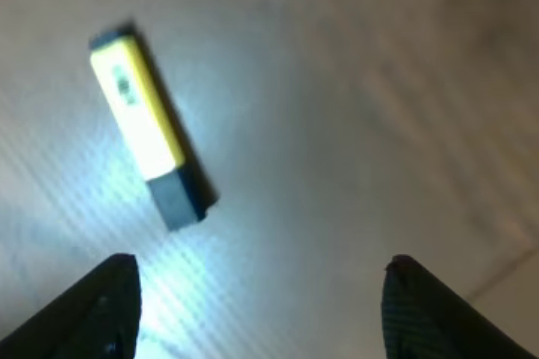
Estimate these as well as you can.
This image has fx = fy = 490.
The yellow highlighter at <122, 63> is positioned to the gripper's left.
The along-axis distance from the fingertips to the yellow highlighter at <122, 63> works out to eighteen centimetres.
